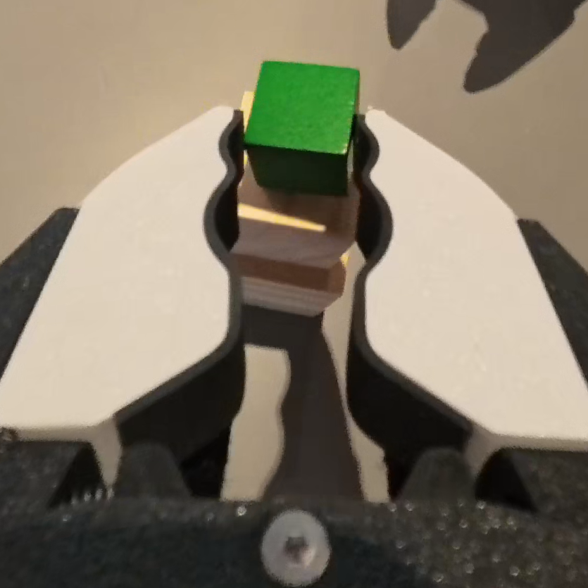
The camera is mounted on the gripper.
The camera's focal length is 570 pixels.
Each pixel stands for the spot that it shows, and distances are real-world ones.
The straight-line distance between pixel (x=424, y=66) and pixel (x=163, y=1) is 13.6 centimetres.
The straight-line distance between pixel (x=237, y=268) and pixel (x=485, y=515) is 13.7 centimetres.
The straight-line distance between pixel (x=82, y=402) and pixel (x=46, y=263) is 2.5 centimetres.
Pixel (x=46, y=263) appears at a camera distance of 8.4 centimetres.
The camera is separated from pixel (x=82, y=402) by 7.0 centimetres.
